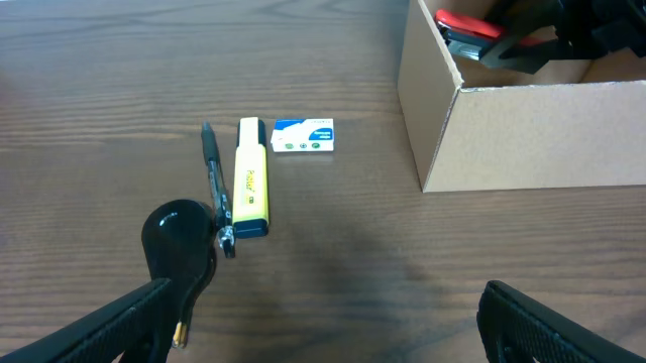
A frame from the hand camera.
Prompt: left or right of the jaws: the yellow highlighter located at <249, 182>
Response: left

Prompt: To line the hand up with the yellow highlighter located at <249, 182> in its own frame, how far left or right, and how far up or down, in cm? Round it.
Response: left 6 cm and down 4 cm

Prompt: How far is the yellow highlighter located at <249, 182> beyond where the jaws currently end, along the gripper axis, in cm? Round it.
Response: ~15 cm

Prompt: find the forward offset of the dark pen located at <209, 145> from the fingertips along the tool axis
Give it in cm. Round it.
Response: ~20 cm

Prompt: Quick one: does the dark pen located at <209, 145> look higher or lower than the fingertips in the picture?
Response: higher

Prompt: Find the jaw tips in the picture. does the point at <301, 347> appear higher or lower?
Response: lower

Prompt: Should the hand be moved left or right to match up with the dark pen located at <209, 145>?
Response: left

